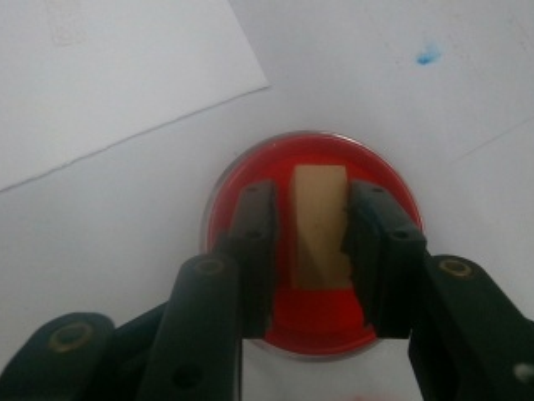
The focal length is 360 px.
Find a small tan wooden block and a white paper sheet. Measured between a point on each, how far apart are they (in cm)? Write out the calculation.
Small tan wooden block: at (319, 182), depth ~ 10.0 cm
White paper sheet: at (62, 74), depth ~ 13.9 cm
Offset across the image ~ 10.4 cm
Depth offset = 13.9 - 10.0 = 3.9 cm
Distance = sqrt(offset across the image**2 + depth offset**2) = sqrt(10.4**2 + 3.9**2) = 11.1 cm
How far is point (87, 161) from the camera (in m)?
0.13
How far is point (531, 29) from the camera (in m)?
0.17
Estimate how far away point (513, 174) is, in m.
0.16
